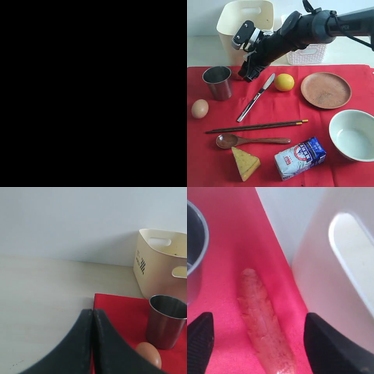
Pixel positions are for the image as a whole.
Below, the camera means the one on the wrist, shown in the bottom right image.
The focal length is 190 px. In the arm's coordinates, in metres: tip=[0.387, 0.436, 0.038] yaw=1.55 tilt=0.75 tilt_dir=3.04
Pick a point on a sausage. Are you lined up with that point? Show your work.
Sausage: pixel (263, 335)
Spot straight below the gripper: (254, 333)
Offset right in the image ~ 0.008 m
Offset up in the image ~ -0.002 m
Image right, in the arm's axes = (cos(yaw), sin(yaw)) = (cos(1.55), sin(1.55)) = (0.021, 1.000)
Image up, in the arm's axes = (-sin(yaw), cos(yaw)) = (-1.000, 0.021)
Move = offset right * image right + offset up * image up = 0.008 * (0.021, 1.000) + (-0.002) * (-1.000, 0.021) = (0.002, 0.008) m
New position = tip + move = (0.387, 0.436) + (0.002, 0.008) = (0.389, 0.444) m
Length of the move = sqrt(0.002**2 + 0.008**2) = 0.008 m
Lined up (within 0.02 m)? 0.008 < 0.02, so yes
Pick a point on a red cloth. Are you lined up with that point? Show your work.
Red cloth: pixel (232, 233)
Spot straight below the gripper: (254, 333)
Offset right in the image ~ -0.025 m
Offset up in the image ~ 0.106 m
Image right, in the arm's axes = (cos(yaw), sin(yaw)) = (cos(1.55), sin(1.55)) = (0.021, 1.000)
Image up, in the arm's axes = (-sin(yaw), cos(yaw)) = (-1.000, 0.021)
Move = offset right * image right + offset up * image up = -0.025 * (0.021, 1.000) + 0.106 * (-1.000, 0.021) = (-0.107, -0.023) m
New position = tip + move = (0.387, 0.436) + (-0.107, -0.023) = (0.280, 0.413) m
Length of the move = sqrt((-0.107)**2 + (-0.023)**2) = 0.109 m
Lined up (within 0.02 m)? 0.109 >= 0.02, so no
